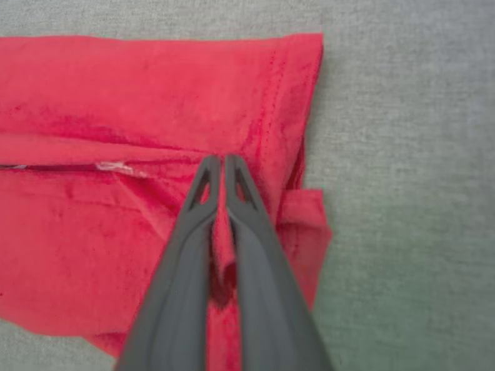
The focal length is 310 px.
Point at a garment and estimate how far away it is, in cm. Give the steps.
Pixel: (15, 145)
Endpoints: (73, 335), (76, 37)
Size in pixels = √((76 − 73)² + (335 − 37)²) = 298 px
True size ≈ 14.7 cm
Depth = focal length × true size / size in pixels = 310 × 14.7 / 298 = 15.3 cm
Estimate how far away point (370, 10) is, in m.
0.128
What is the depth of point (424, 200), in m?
0.104
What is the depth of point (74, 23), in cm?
18.1
